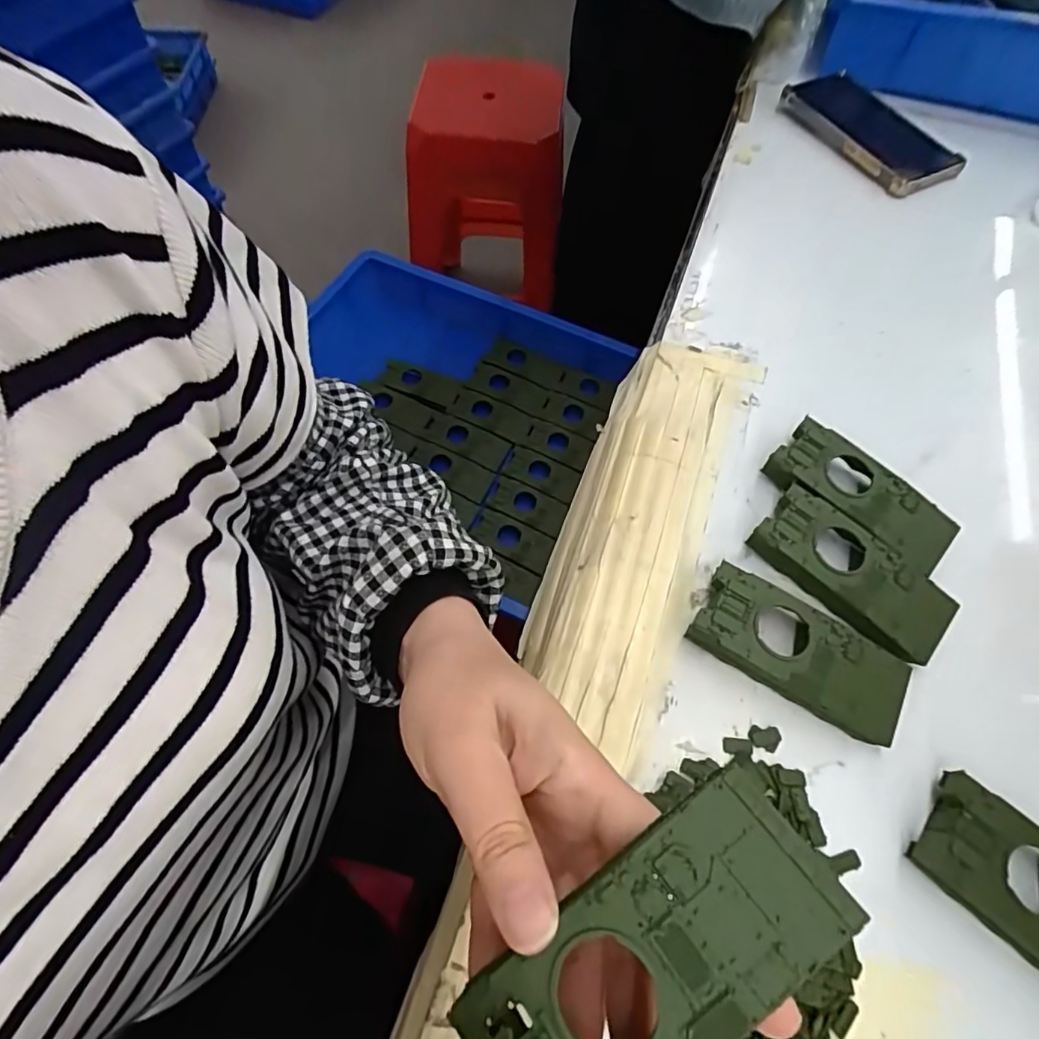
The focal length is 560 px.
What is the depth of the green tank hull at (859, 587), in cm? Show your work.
Edges: (773, 513), (940, 640)
True size ~ 11.5 cm
Size in pixels = sqrt((940 - 773)**2 + (640 - 513)**2) = 210 px
Depth = focal length * true size / size in pixels = 560 * 11.5 / 210 = 30.7 cm
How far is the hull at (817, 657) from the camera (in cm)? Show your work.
Edges: (707, 596), (901, 710)
True size ~ 11.5 cm
Size in pixels = sqrt((901 - 707)**2 + (710 - 596)**2) = 225 px
Depth = focal length * true size / size in pixels = 560 * 11.5 / 225 = 28.6 cm
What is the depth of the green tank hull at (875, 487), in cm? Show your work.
Edges: (779, 446), (947, 549)
True size ~ 11.7 cm
Size in pixels = sqrt((947 - 779)**2 + (549 - 446)**2) = 197 px
Depth = focal length * true size / size in pixels = 560 * 11.7 / 197 = 33.3 cm
